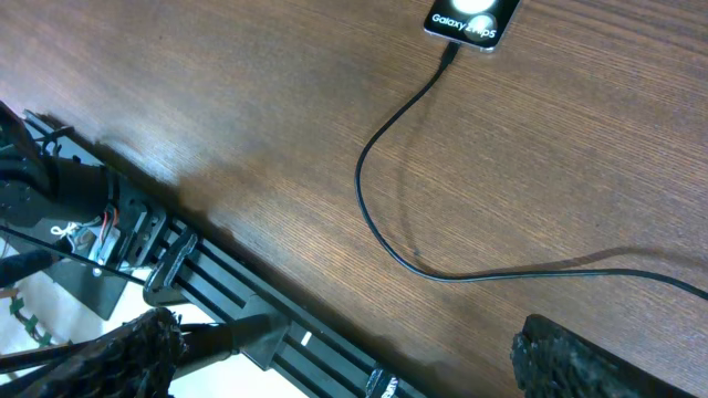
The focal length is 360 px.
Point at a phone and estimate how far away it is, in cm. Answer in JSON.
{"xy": [470, 21], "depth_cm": 32.3}
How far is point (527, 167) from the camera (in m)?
0.293
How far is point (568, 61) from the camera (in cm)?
29.6
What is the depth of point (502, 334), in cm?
28.0
